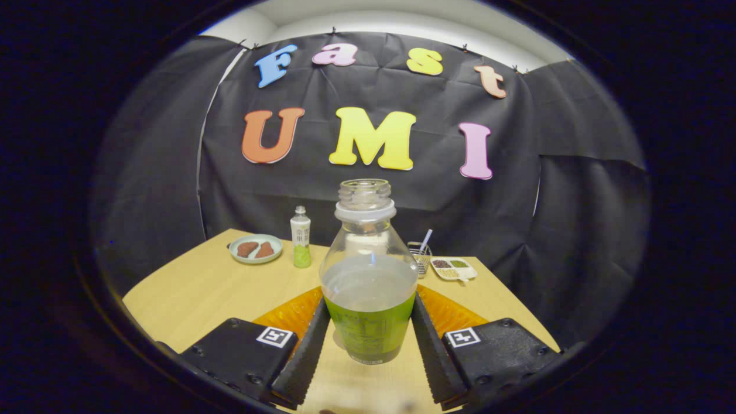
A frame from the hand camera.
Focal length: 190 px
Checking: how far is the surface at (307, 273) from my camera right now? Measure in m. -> 0.53 metres.
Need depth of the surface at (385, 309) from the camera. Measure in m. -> 0.09 metres.
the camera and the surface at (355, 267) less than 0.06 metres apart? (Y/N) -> N.
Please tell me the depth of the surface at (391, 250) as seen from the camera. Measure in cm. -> 10 centimetres.
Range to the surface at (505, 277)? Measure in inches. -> 31 inches.
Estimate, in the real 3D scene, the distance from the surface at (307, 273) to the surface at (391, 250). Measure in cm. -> 52 centimetres.
